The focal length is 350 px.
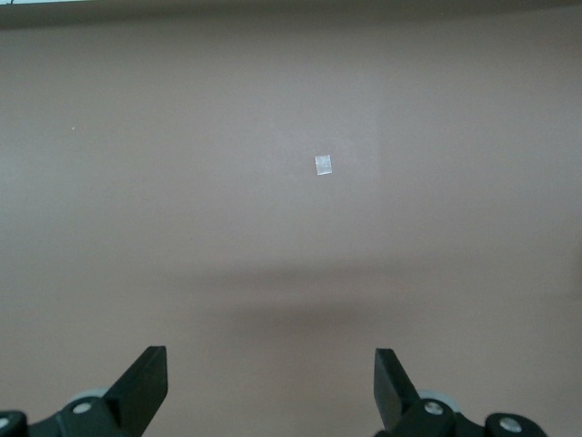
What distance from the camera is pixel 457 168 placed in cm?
56.7

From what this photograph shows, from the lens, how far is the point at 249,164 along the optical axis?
0.578 m

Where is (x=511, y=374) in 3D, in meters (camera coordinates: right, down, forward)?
(0.366, 0.256, 0.587)

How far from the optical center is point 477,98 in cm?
55.8

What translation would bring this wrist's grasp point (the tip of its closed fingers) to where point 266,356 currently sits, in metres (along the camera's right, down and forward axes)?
(-0.036, 0.166, 0.435)

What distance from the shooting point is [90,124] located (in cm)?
58.2

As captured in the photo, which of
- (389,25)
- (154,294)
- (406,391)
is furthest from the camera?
(154,294)

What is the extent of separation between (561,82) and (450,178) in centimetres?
22.6

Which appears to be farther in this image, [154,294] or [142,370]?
[154,294]

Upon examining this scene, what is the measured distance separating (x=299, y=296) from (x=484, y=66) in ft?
1.554

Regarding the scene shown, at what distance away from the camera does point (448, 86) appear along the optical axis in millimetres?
558

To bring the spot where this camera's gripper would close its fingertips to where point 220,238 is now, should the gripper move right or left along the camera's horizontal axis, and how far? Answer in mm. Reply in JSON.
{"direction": "left", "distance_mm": 112}

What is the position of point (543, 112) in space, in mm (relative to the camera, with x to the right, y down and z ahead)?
(397, -175, 556)

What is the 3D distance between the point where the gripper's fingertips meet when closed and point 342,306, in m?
0.441

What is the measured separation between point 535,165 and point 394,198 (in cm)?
23.1

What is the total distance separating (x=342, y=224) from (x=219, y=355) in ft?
1.005

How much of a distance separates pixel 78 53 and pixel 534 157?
76.0 centimetres

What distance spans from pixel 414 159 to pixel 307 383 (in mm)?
415

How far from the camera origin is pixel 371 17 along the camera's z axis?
0.555 meters

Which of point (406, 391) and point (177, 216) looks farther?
point (177, 216)

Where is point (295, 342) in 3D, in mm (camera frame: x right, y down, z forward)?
(2, 203, 596)

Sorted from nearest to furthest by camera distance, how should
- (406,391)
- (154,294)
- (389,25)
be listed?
1. (406,391)
2. (389,25)
3. (154,294)

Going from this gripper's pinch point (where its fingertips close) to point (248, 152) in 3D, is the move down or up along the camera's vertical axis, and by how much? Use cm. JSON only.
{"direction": "up", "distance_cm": 17.6}

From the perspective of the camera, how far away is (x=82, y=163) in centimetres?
58.7

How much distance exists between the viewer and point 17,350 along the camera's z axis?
2.019ft

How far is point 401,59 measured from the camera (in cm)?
55.8
